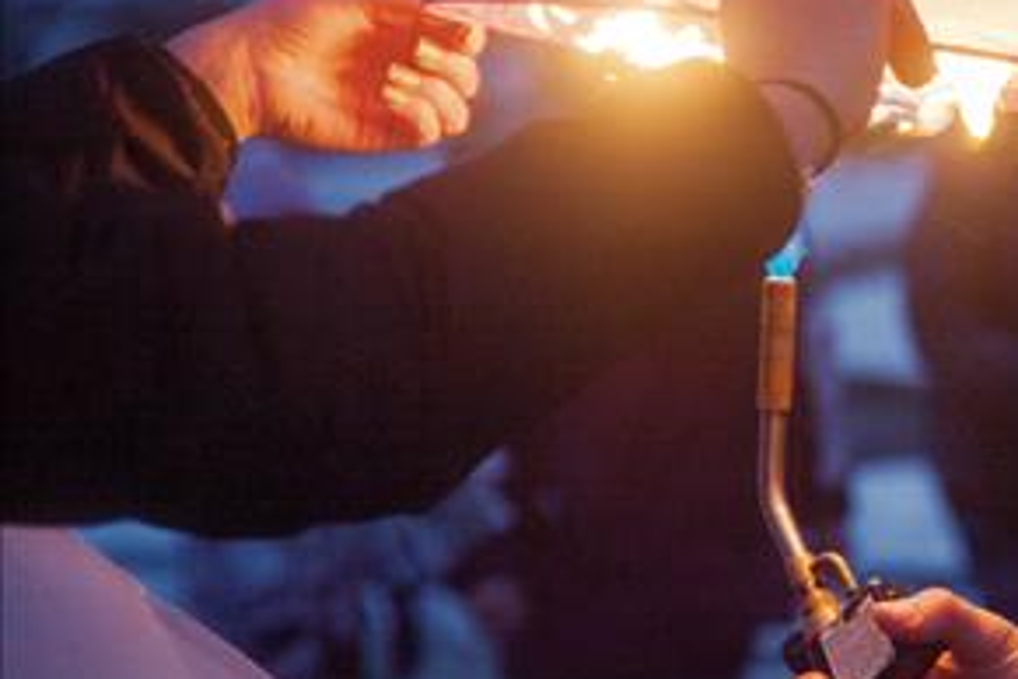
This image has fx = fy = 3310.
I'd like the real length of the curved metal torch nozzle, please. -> 0.15 m
